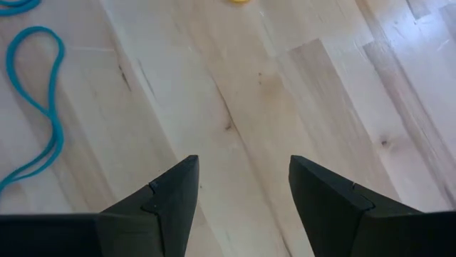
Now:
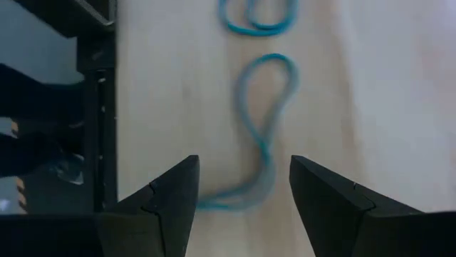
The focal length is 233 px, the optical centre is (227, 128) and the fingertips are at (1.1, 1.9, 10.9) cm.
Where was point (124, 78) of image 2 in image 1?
out of view
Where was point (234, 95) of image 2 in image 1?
[7, 74]
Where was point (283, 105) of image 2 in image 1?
[58, 71]
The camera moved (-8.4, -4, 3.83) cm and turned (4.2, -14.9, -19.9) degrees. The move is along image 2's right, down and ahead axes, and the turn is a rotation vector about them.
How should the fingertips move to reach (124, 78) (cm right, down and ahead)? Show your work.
Same point in image 1: out of view, so can't triangulate
Depth ≈ 14.4 cm
Right of the camera = (x - centre x) × depth / focal length = (124 - 227) × 14.4 / 233 = -6.4 cm
Down from the camera = (y - centre y) × depth / focal length = (78 - 128) × 14.4 / 233 = -3.1 cm
Offset = (right, down, depth) - fingertips = (-6.4, -3.1, 14.4) - (1.1, 1.9, 10.9) = (-7.5, -5.0, 3.5) cm
Would closing now pinch that exact spot? no
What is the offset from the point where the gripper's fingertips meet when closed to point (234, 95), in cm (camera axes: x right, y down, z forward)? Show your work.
Same point in image 1: (7, 74)
Lens distortion: small
Without the rotation = (7, 74) rotated by (-4.2, 14.9, 19.9) degrees = (124, 50)
Parallax in x = 124 - 234 = -110 px
Pixels from centre = 124 - 227 = -103 px
Depth = (focal length × move right - pixels from centre × move ahead) / parallax = (233 × (-8.4) - (-103) × 3.83) / (-110) = (-1957.2 - (-394.49)) / (-110) = -1562.71 / (-110) = 14.2 cm
Right of the camera = (x - centre x) × depth / focal length = (234 - 227) × 14.2 / 233 = 0.4 cm
Down from the camera = (y - centre y) × depth / focal length = (95 - 128) × 14.2 / 233 = -2.0 cm
Offset = (right, down, depth) - fingertips = (0.4, -2.0, 14.2) - (1.1, 1.9, 10.9) = (-0.7, -3.9, 3.3) cm
Would closing now pinch that exact spot? no
